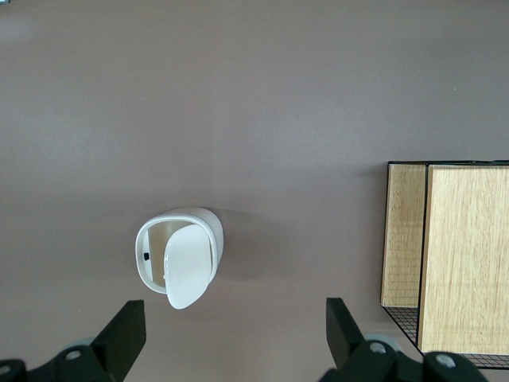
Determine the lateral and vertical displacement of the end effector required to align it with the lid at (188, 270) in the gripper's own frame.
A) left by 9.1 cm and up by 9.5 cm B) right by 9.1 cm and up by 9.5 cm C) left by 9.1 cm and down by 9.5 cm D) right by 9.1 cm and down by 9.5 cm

C

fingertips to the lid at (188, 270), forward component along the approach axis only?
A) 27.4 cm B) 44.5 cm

A

